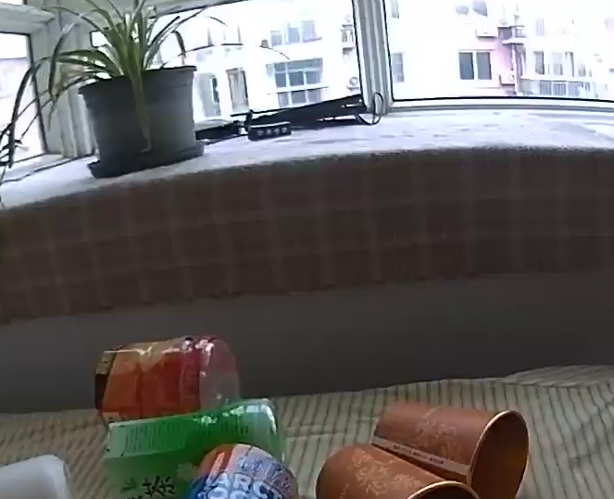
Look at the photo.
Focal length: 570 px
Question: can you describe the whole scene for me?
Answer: a few colorful bottles and two brownish-orange paper cups are lying on a striped cloth. behind them is a windowsill with a plaid cover, holding a plant and some dark items. through the windows you can see pale apartment buildings.

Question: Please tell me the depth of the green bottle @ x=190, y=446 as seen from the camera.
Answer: I'd estimate 34.1 cm.

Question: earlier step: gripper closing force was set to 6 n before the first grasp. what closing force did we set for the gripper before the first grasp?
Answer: 6 n

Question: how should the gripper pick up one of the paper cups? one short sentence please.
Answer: grip it gently around the side so the thin paper wall doesn't get crushed.

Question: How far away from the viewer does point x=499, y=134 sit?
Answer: I'd say 60.8 cm.

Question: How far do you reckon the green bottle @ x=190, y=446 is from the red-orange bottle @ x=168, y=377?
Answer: Roughly 7.3 cm in a straight line.

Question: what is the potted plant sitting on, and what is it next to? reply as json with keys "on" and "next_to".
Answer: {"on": "windowsill", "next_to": "window"}

